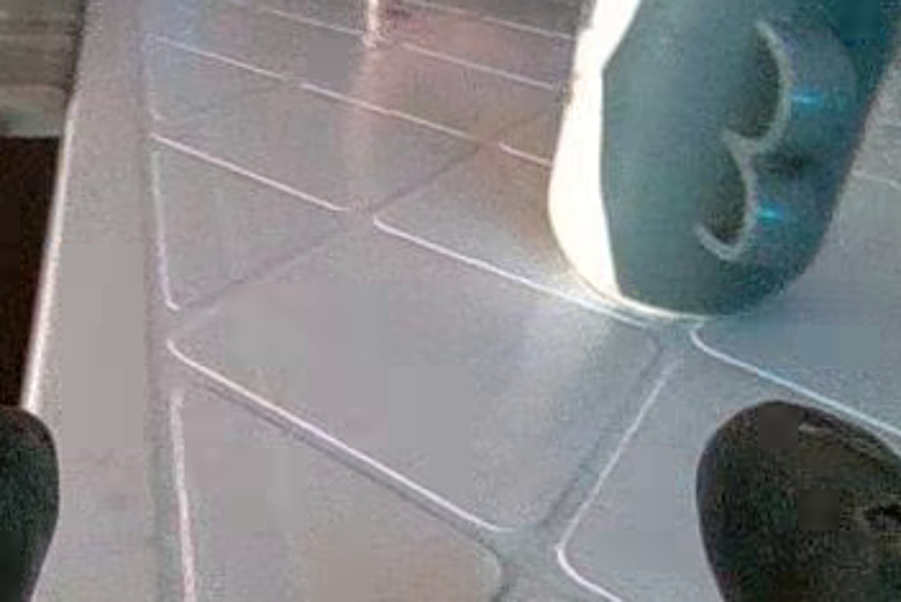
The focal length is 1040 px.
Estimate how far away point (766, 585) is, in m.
0.088
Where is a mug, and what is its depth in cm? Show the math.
Position in the image: (735, 47)
Edges: (572, 84), (855, 153)
Span in the image = √((855 - 572)² + (153 - 84)²) = 291 px
Physical span ≈ 6.9 cm
Depth = focal length · physical span / span in the image = 1040 · 6.9 / 291 = 24.7 cm
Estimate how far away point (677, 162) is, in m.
0.251
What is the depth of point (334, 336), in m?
0.264
